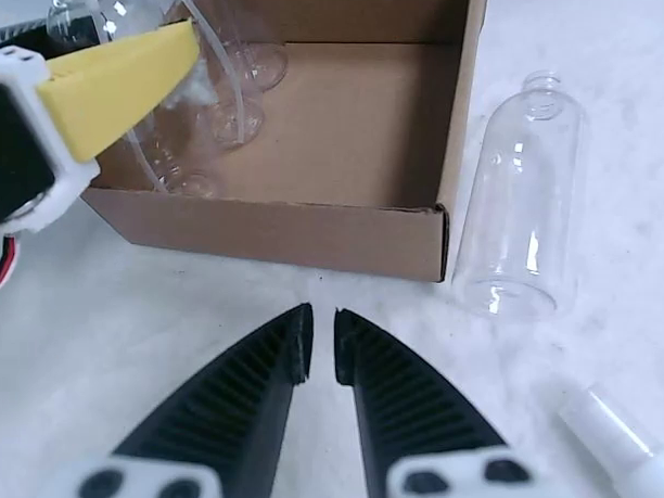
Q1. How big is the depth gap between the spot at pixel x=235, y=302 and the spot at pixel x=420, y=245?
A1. Looks like 4.0 cm.

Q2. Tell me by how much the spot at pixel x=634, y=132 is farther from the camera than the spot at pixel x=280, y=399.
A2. It's 12.5 cm deeper.

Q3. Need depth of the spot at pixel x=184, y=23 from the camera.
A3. Approximately 17.4 cm.

